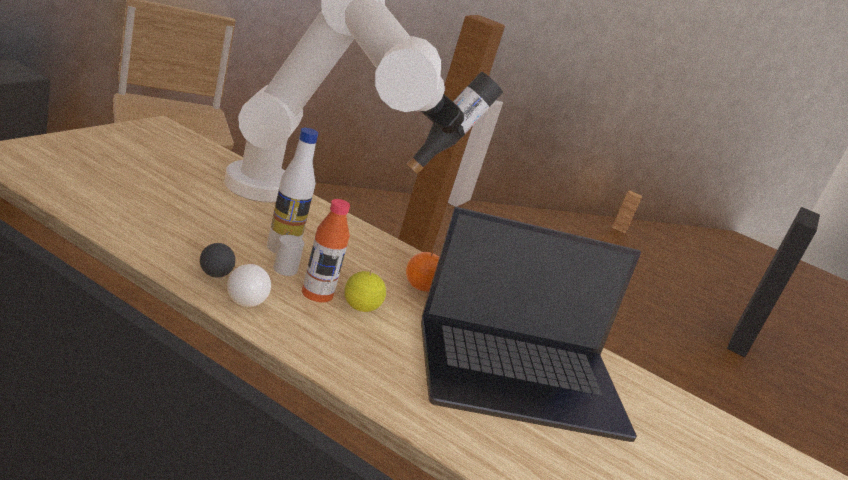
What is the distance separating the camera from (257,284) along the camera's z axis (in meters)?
1.167

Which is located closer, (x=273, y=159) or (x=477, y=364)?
(x=477, y=364)

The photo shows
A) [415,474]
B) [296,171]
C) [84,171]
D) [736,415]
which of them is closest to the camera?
[296,171]

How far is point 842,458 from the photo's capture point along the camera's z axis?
10.154 feet

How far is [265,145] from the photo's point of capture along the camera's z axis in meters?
1.491

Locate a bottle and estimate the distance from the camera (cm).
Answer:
(327, 254), 123.0 cm

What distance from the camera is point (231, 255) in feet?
4.045

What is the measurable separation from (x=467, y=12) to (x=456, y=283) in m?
2.858

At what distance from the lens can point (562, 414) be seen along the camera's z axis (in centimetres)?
116.2

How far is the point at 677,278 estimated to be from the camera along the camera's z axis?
4287mm

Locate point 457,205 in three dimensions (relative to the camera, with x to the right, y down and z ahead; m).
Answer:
(0.189, -0.195, 4.304)

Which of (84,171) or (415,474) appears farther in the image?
(415,474)

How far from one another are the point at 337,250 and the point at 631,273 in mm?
501

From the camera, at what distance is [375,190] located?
13.735 ft

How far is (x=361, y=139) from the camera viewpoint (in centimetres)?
401.7

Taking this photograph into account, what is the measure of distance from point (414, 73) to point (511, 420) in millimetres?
566

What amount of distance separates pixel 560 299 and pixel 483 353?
6.76 inches

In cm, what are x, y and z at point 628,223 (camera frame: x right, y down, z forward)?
(124.4, -10.0, 464.4)
